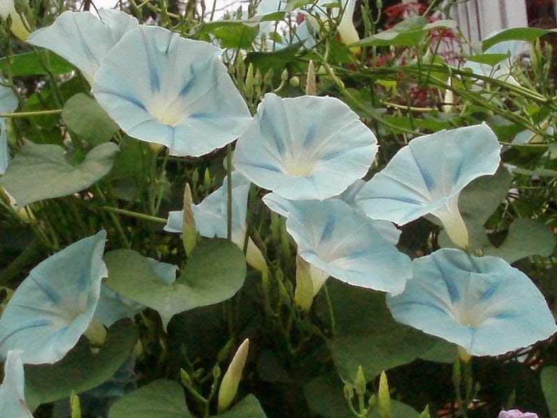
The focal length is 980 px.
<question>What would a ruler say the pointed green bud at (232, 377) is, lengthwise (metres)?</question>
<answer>Roughly 0.037 metres</answer>
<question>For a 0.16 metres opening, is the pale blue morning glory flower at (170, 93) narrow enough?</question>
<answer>Yes</answer>
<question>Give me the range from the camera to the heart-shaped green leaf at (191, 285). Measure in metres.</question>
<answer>Roughly 0.468 metres</answer>
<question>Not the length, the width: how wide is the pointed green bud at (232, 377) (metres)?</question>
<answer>Roughly 0.008 metres</answer>
